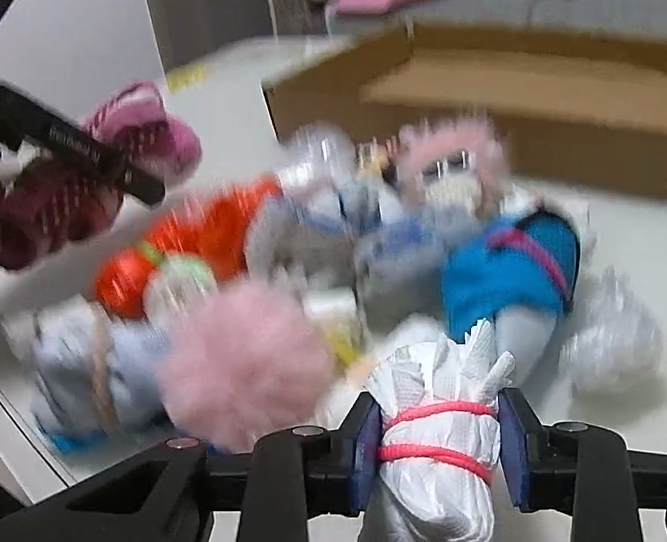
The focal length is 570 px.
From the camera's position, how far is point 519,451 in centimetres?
10.0

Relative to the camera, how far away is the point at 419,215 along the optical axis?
25.8 centimetres

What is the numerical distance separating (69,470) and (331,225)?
15.8 centimetres

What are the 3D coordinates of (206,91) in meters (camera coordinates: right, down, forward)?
(-0.158, -0.213, 0.662)

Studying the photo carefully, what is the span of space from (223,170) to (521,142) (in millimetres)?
231

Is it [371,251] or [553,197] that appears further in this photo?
[553,197]

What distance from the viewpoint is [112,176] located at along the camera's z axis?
30.1 cm

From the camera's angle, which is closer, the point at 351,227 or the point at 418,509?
the point at 418,509

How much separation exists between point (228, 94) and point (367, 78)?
17.1cm

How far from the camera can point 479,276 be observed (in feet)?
0.660

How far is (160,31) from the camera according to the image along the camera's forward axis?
1780 millimetres

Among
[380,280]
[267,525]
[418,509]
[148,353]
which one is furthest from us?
[380,280]

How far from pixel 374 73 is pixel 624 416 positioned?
0.447 m

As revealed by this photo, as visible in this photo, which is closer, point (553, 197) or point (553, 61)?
point (553, 197)

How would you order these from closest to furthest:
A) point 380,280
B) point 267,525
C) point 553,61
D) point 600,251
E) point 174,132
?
1. point 267,525
2. point 380,280
3. point 600,251
4. point 174,132
5. point 553,61

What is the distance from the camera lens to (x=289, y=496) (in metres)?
0.078

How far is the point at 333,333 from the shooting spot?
22.9 cm

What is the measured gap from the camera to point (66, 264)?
1.233 feet

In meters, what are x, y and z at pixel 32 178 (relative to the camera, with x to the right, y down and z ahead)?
(-0.169, -0.050, 0.286)

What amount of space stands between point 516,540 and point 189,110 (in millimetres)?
567

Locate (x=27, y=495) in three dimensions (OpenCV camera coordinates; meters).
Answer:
(-0.139, 0.095, 0.213)

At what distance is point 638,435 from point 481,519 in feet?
0.346

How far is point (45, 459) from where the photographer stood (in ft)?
0.752
